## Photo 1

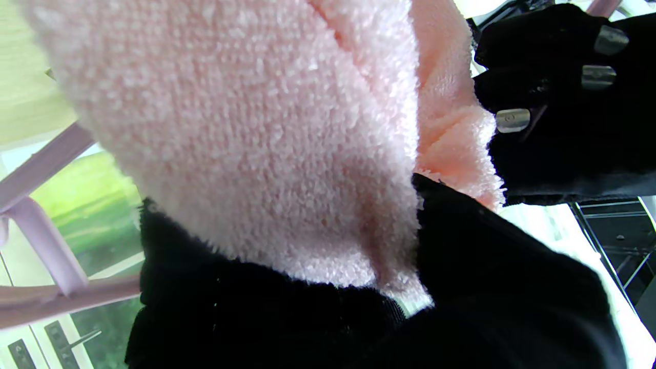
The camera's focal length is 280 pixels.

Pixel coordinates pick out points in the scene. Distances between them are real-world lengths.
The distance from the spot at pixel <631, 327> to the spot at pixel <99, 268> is 128.5 cm.
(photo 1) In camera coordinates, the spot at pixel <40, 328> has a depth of 35.8 cm.
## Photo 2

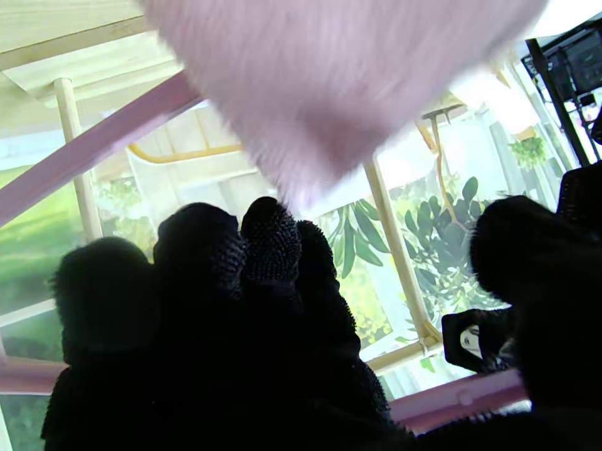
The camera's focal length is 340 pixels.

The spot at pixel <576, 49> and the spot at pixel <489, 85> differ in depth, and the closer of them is the spot at pixel <489, 85>.
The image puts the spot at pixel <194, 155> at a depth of 49.9 cm.
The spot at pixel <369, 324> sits 53.7 cm from the camera.
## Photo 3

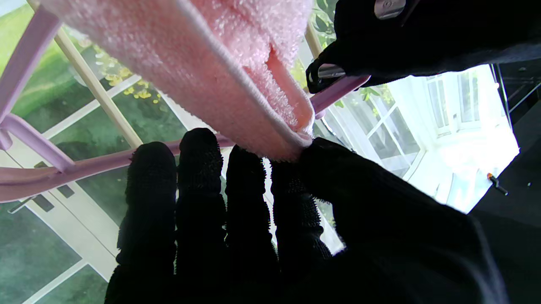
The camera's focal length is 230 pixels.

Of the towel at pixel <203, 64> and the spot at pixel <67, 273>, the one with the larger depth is the spot at pixel <67, 273>.
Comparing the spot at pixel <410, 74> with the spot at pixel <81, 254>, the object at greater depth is the spot at pixel <81, 254>.
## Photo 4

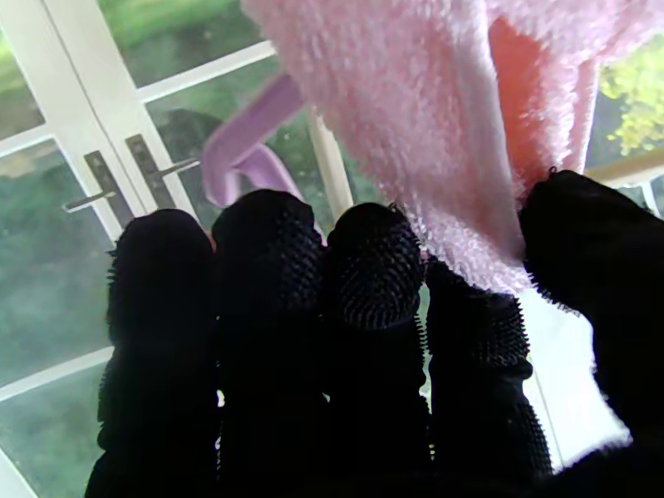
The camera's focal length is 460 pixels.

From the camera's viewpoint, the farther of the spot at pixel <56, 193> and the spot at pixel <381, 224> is the spot at pixel <56, 193>.
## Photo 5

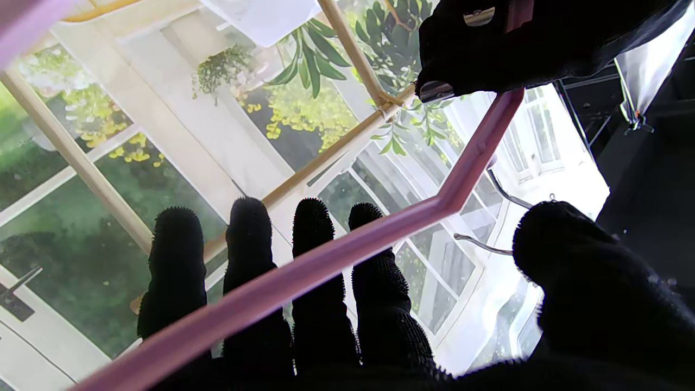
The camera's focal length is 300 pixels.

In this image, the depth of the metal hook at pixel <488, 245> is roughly 64.8 cm.
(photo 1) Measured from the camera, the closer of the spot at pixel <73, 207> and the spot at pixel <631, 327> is the spot at pixel <73, 207>.
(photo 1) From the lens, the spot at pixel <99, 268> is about 39.5 cm away.
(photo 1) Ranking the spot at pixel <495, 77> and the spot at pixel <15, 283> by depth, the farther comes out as the spot at pixel <15, 283>.
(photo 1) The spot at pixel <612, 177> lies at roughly 11.6 cm from the camera.
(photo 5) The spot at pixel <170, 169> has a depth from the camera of 39.9 cm.
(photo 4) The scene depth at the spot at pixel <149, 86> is 42.3 cm.
